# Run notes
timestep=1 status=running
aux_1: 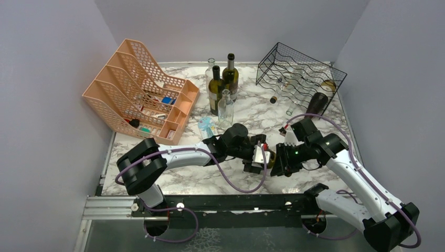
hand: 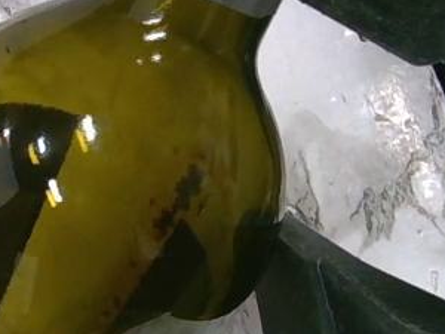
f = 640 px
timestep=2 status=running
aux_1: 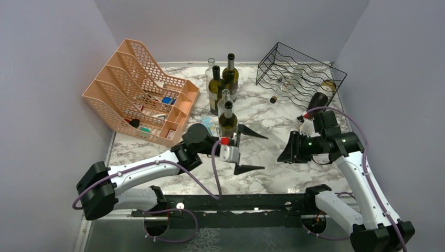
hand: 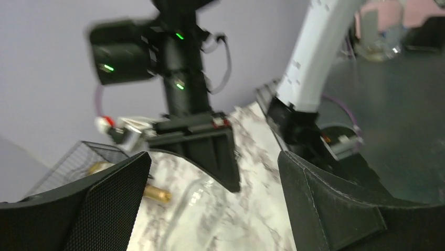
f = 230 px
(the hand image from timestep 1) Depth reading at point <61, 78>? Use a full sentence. Seen from the camera, point <61, 78> lies at a depth of 10.1 centimeters.
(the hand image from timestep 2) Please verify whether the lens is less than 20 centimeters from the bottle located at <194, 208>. no
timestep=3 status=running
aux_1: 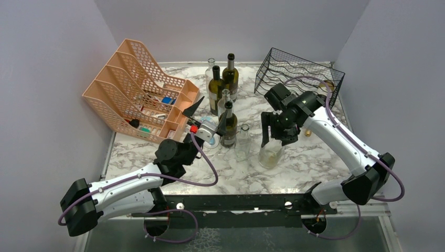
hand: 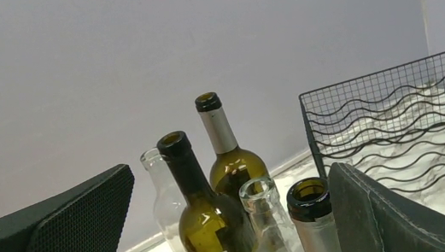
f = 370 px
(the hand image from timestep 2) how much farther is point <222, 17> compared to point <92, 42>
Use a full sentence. The distance from the camera to point <222, 17> minus the distance to point <92, 42> comes out to 34.2 centimeters.
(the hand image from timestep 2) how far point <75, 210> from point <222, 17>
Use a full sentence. The 3D distance between point <75, 210> and point <222, 17> comes to 59.8 centimeters.
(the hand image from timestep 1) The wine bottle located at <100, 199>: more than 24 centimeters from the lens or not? no
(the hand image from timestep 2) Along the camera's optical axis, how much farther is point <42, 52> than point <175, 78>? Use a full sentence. From the camera, point <42, 52> is more distant than point <175, 78> by 30.0 centimeters.
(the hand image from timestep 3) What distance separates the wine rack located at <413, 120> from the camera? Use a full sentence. Measured from the camera, the wine rack located at <413, 120> is 73.8 centimeters away.
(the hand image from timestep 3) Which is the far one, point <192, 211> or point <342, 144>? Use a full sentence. Between point <192, 211> and point <342, 144>, the greater distance from the camera belongs to point <342, 144>.
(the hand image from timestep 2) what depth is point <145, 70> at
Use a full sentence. From where the picture was taken, point <145, 70> is about 26.2 centimeters away.
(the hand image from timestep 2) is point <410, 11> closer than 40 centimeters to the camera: no
